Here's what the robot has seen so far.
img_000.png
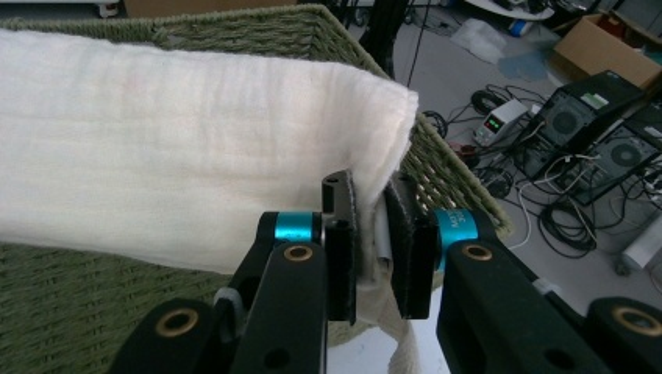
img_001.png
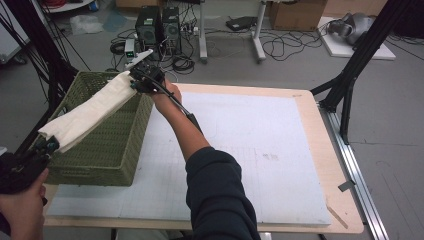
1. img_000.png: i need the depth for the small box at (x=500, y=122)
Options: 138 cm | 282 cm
138 cm
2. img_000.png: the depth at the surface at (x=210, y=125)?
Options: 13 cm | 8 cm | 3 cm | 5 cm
13 cm
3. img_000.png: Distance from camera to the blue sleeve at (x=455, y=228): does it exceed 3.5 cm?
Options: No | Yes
Yes
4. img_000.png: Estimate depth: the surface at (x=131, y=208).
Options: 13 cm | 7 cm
13 cm
